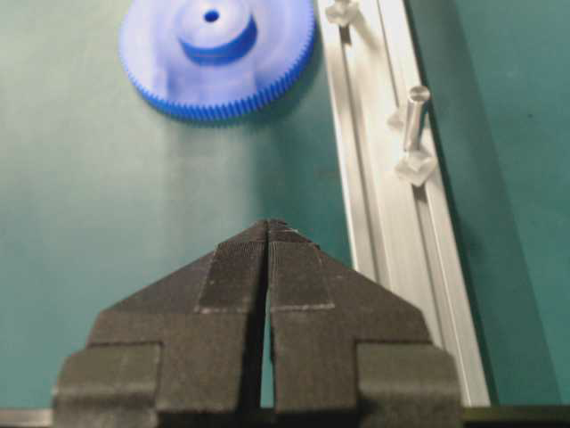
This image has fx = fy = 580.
Check whether the camera can see a gear.

yes

In terms of distance to the camera, which is greater: the point at <453, 270> or the point at <56, 93>? Reply in plain English.

The point at <56, 93> is further away.

how far away is the point at <314, 47> from the camera in this shot
[meters] Reply in plain English.

0.433 metres from the camera.

